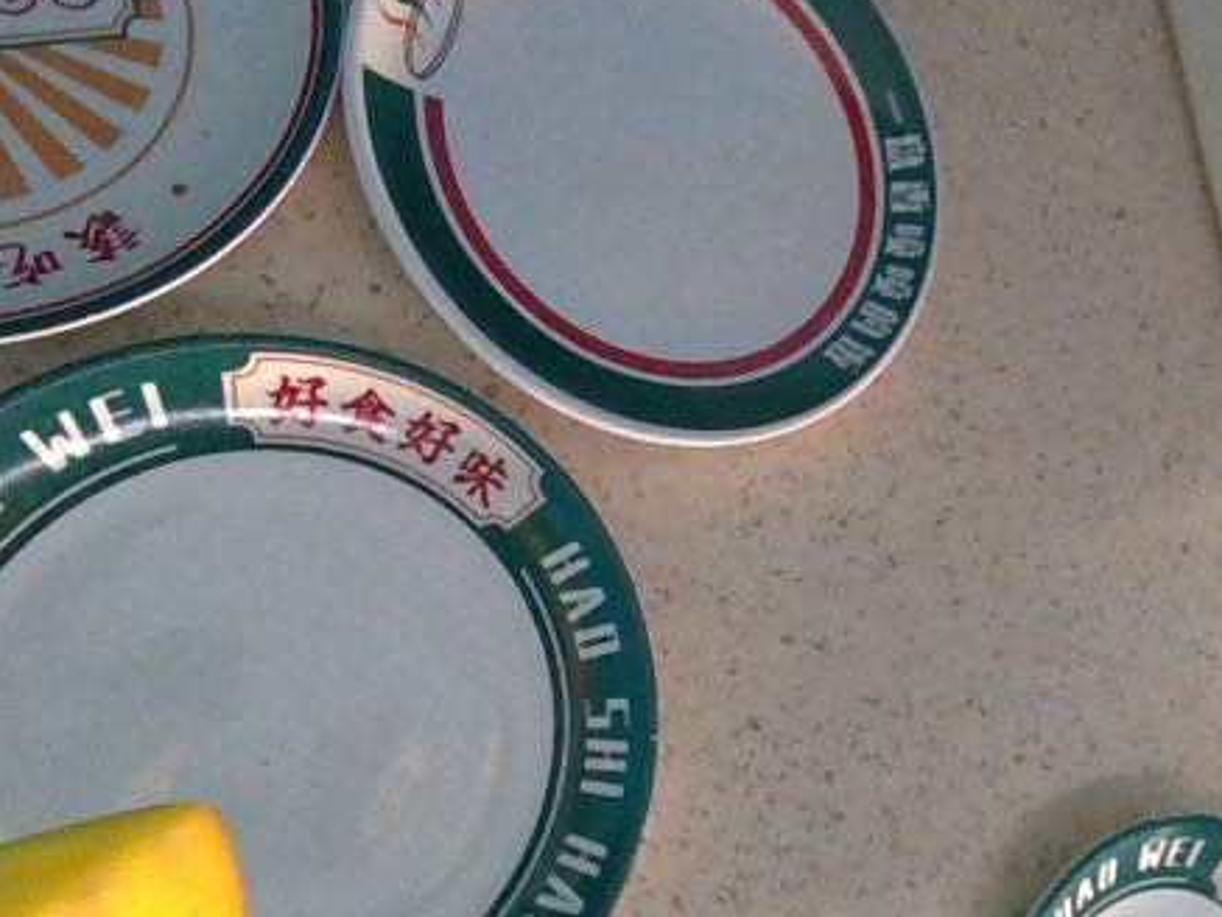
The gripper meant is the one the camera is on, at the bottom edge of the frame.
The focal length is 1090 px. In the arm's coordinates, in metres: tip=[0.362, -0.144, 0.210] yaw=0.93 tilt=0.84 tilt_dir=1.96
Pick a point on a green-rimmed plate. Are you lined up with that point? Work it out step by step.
Green-rimmed plate: at (641, 146)
Going straight down, the gripper lands at: (376, 770)
Error right in the picture ≈ 0.060 m
Error up in the picture ≈ 0.176 m
Picture right, in the arm's axes = (cos(yaw), sin(yaw)) = (cos(0.93), sin(0.93)) = (0.598, 0.802)
Picture up, in the arm's axes = (-sin(yaw), cos(yaw)) = (-0.802, 0.598)
Move = error right × picture right + error up × picture up = 0.060 × (0.598, 0.802) + 0.176 × (-0.802, 0.598) = (-0.105, 0.153) m
Target = tip + move = (0.362, -0.144) + (-0.105, 0.153) = (0.257, 0.009) m
Length of the move = √((-0.105)² + 0.153²) = 0.186 m
Lined up (within 0.02 m)? 0.186 ≥ 0.02, so no
